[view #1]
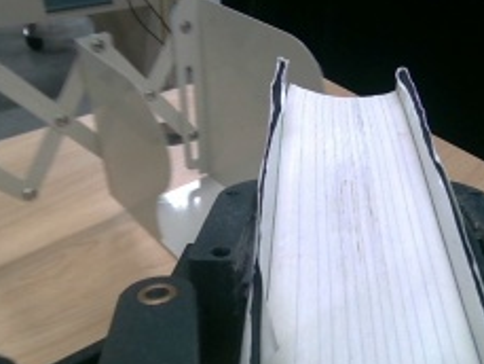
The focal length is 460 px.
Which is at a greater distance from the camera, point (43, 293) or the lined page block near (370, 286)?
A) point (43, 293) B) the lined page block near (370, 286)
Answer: A)
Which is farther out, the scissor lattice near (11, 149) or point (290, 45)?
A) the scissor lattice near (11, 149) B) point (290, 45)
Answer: A)
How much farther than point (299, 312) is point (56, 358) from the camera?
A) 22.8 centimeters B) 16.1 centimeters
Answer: A)
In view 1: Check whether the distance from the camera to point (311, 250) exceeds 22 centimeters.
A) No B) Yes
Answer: A)
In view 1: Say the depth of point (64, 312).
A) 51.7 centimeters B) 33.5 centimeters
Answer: B)
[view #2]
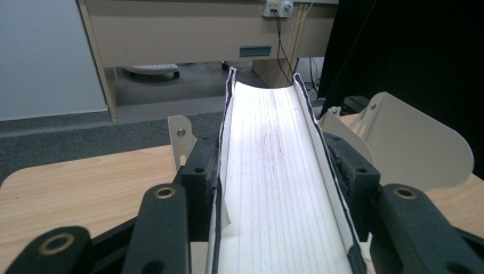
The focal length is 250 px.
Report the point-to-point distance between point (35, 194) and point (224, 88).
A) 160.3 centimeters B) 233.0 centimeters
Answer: A)
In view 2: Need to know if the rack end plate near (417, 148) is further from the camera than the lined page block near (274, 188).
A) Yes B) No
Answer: A)
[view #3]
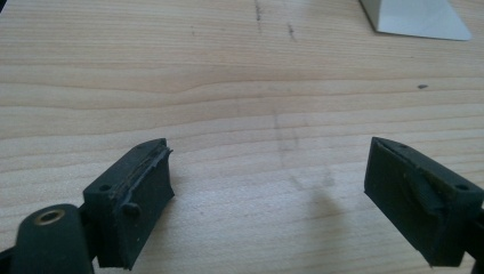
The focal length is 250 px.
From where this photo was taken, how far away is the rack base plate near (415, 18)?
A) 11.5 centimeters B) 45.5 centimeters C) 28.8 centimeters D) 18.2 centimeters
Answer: D)
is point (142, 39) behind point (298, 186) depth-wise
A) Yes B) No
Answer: A)
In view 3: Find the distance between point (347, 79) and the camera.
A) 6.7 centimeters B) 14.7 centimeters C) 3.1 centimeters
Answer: B)
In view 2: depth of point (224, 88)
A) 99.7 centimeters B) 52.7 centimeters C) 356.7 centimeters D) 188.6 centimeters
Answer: D)
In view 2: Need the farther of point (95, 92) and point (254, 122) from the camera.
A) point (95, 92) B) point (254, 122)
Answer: A)
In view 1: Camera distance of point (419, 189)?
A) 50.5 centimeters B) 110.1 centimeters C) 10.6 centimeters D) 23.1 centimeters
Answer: C)
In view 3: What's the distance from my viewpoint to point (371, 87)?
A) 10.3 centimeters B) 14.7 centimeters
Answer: B)
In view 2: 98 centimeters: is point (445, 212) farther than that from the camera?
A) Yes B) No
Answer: B)
